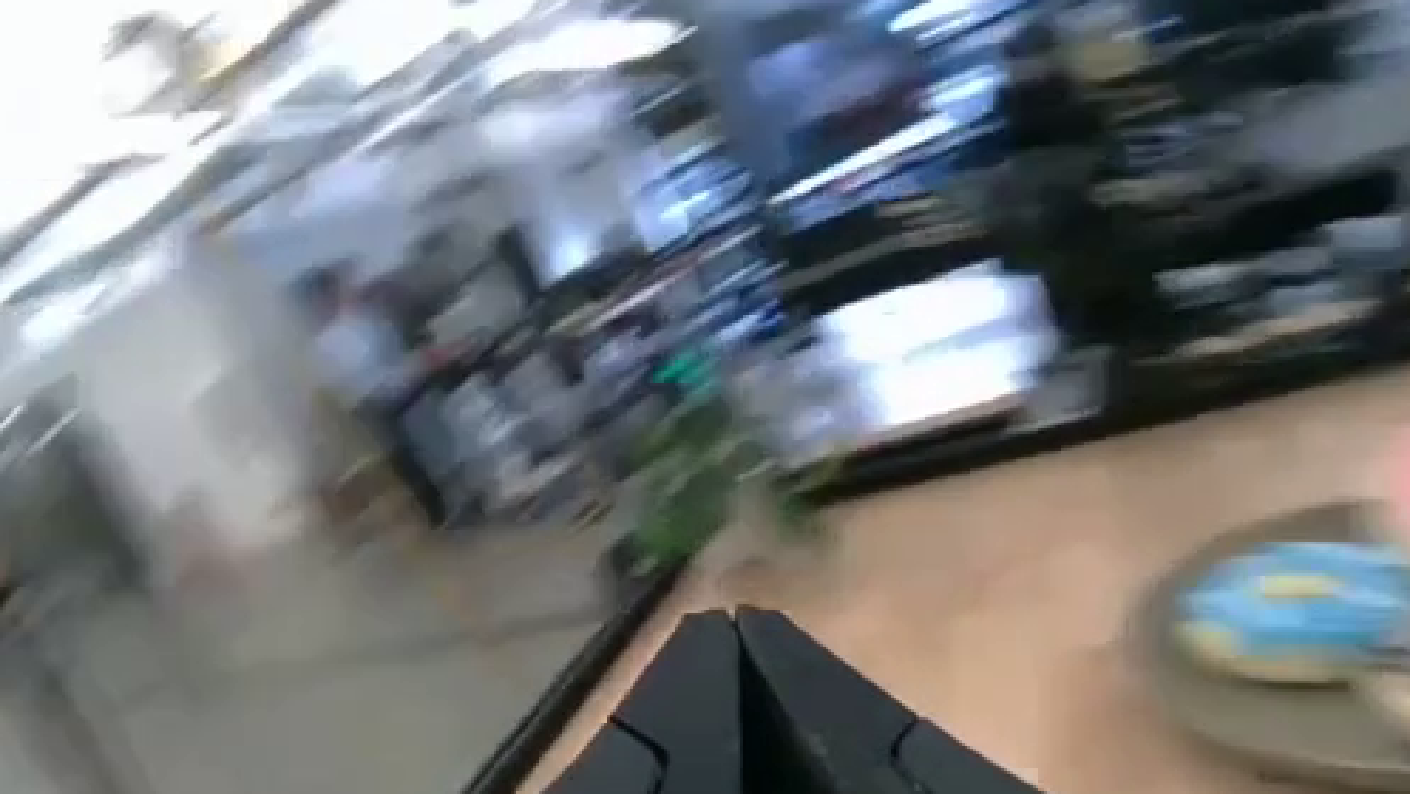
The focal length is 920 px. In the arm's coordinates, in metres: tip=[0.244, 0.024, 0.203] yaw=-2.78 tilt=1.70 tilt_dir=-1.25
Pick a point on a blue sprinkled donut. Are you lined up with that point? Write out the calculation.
Blue sprinkled donut: at (1295, 608)
Going straight down, the gripper lands: below the image
Offset right in the image ≈ 0.207 m
Offset up in the image ≈ 0.243 m
Image right, in the arm's axes = (cos(yaw), sin(yaw)) = (cos(-2.78), sin(-2.78)) = (-0.935, -0.354)
Image up, in the arm's axes = (-sin(yaw), cos(yaw)) = (0.354, -0.935)
Move = offset right × image right + offset up × image up = 0.207 × (-0.935, -0.354) + 0.243 × (0.354, -0.935) = (-0.108, -0.300) m
Goal = tip + move = (0.244, 0.024) + (-0.108, -0.300) = (0.136, -0.276) m
Distance to move = √((-0.108)² + (-0.300)²) = 0.319 m
Lined up (within 0.02 m)? 0.319 ≥ 0.02, so no
